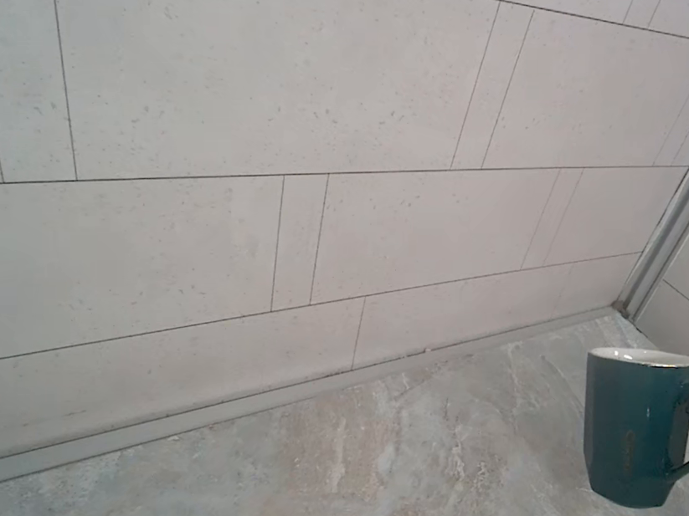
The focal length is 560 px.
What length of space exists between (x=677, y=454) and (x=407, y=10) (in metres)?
0.372

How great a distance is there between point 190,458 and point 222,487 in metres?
0.038

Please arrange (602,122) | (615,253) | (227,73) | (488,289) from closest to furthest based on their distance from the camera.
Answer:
(227,73)
(602,122)
(488,289)
(615,253)

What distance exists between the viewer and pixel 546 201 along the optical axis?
607 millimetres

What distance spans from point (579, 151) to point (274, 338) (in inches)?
14.39

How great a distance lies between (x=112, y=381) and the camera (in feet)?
1.549

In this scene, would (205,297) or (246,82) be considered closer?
(246,82)

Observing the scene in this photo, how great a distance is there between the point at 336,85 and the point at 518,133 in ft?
0.657

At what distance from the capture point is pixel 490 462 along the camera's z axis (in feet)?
1.632

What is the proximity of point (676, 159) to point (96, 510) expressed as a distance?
2.335 feet

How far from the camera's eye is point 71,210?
0.393 m

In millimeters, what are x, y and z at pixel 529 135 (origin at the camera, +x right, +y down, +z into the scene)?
(182, -108, 543)

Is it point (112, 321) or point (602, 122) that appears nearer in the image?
point (112, 321)

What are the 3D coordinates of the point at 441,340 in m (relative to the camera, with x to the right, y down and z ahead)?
(0.118, 0.096, 0.655)

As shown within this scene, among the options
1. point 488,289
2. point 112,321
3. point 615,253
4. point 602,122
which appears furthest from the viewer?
point 615,253

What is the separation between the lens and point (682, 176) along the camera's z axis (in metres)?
0.703

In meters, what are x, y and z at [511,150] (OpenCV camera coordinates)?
(0.164, -0.094, 0.542)

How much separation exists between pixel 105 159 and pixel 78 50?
2.40 inches

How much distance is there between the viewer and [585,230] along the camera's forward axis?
66.9cm

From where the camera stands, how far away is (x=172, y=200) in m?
0.419

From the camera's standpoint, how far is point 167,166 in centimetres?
40.6

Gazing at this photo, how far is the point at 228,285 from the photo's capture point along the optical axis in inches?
18.82

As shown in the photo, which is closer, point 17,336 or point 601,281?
point 17,336
